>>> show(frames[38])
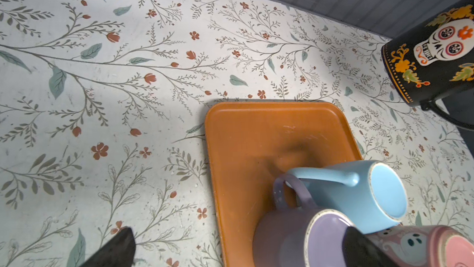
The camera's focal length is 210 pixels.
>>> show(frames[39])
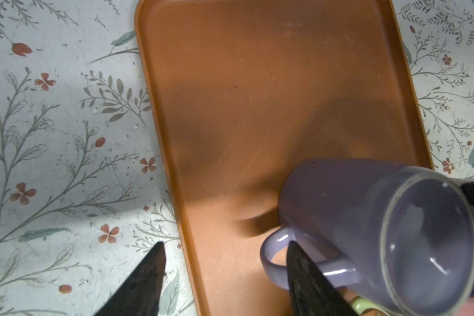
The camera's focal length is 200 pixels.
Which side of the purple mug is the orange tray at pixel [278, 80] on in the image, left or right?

Left

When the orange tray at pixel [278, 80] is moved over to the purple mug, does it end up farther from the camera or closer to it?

Closer

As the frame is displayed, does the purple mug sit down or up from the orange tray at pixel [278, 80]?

Down

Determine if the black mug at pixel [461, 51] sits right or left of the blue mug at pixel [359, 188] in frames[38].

Right

